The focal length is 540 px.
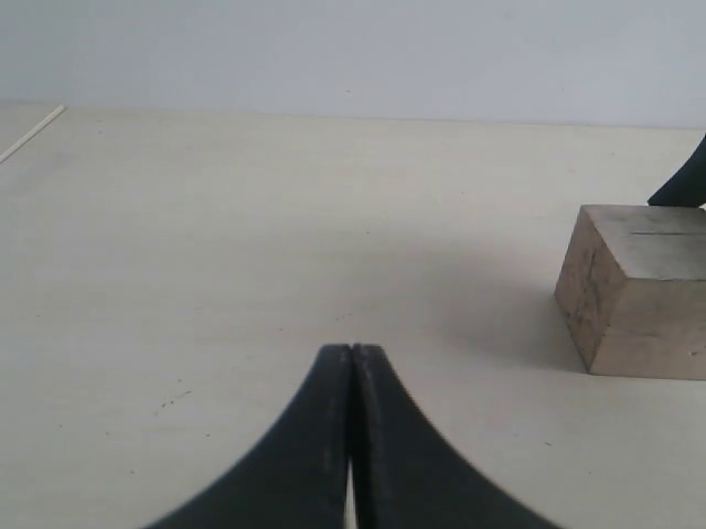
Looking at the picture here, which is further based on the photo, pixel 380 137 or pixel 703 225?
pixel 380 137

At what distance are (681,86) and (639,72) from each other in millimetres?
53

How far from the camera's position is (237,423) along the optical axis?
1.009ft

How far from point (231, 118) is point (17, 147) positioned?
23.3 centimetres

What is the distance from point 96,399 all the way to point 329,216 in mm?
237

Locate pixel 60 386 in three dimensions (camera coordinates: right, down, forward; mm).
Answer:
(-176, 89, 332)

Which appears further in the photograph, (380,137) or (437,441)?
(380,137)

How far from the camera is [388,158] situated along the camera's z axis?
1.909ft

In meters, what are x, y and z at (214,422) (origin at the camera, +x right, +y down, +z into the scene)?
(-0.077, 0.103, 0.309)

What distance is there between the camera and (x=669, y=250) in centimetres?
30.9

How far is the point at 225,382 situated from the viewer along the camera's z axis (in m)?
0.333

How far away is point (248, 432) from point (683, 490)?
0.740ft

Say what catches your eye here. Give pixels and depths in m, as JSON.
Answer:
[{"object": "largest wooden cube", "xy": [634, 289], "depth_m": 0.292}]

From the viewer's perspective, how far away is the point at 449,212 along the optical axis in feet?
1.611

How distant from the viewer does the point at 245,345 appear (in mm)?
357

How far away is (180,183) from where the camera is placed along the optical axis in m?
0.536

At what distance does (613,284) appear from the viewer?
11.86 inches

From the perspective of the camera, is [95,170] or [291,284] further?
[95,170]
